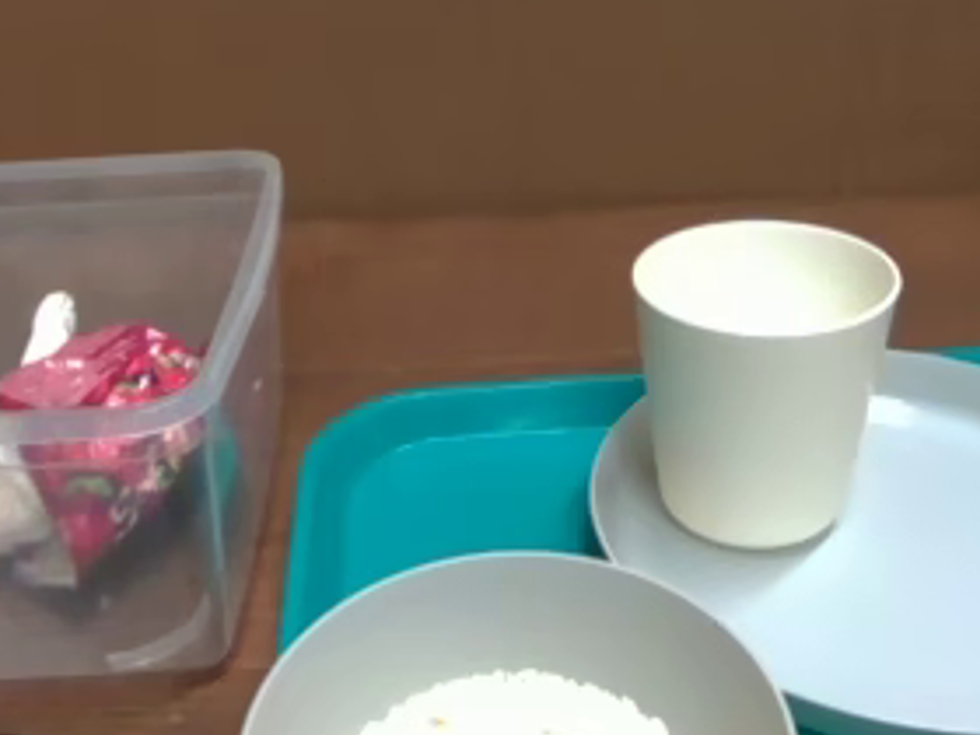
Input: To get the white cup out of the picture by the longest sideways route, do I slide it left or right?
1: right
2: left
Output: 2
Input: To drop the white cup out of the shot soonest, which way should the camera pan, right or left?
1: left
2: right
Output: 1
